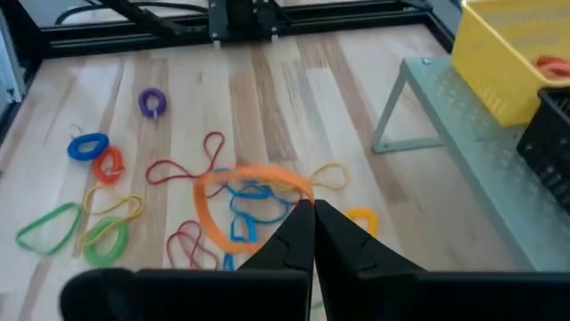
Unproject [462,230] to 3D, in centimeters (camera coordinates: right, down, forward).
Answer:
(20.6, 7.8, 33.5)

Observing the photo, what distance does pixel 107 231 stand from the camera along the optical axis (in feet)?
1.08

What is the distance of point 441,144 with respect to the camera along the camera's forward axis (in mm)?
406

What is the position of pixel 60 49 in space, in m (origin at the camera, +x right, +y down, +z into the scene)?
(-0.402, -0.202, 0.510)

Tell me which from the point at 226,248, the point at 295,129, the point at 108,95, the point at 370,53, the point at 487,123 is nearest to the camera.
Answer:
the point at 487,123

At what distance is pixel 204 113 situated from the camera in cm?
44.0

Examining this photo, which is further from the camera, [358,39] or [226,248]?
[358,39]

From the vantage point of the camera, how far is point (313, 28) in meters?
0.56

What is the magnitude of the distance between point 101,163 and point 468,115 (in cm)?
42.6

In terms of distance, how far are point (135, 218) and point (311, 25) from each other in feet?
1.50

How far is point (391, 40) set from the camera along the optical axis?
0.56 m

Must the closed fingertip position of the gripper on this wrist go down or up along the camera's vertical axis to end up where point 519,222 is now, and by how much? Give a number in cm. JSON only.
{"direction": "down", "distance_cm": 2.1}

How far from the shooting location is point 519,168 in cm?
21.7

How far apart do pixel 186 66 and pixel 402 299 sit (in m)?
0.54

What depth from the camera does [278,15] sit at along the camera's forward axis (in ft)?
1.84

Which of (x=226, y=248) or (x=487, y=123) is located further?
(x=226, y=248)

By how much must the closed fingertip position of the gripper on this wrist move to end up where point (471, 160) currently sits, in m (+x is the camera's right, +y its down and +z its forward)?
(0.133, -0.020, 0.114)

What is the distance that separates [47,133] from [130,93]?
0.417 ft

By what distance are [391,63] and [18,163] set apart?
0.59 meters

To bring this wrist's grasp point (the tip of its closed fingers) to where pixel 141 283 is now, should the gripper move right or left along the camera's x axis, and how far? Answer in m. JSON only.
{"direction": "left", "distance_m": 0.028}

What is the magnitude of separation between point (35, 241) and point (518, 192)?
1.539 ft

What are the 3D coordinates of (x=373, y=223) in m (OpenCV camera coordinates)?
(0.102, 0.070, 0.337)

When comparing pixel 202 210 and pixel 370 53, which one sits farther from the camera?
pixel 370 53

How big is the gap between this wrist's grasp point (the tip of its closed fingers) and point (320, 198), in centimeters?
25.2

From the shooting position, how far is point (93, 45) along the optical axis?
1.689 feet

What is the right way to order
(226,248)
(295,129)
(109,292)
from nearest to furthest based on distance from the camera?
(109,292) → (226,248) → (295,129)

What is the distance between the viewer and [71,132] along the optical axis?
1.367 feet
